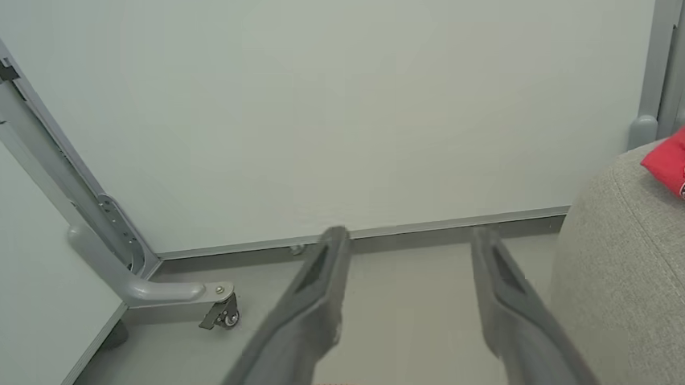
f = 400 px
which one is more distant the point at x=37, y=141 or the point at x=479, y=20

The point at x=37, y=141.

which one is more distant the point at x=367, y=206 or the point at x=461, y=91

The point at x=367, y=206.

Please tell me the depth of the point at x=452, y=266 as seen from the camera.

72.1 centimeters.

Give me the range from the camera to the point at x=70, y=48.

65.7 centimeters.

